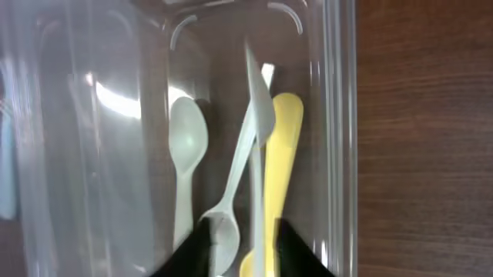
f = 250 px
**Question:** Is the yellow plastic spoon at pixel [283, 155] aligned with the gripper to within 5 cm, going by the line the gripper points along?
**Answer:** yep

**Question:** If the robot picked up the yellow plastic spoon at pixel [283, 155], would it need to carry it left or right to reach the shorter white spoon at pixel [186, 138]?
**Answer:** left

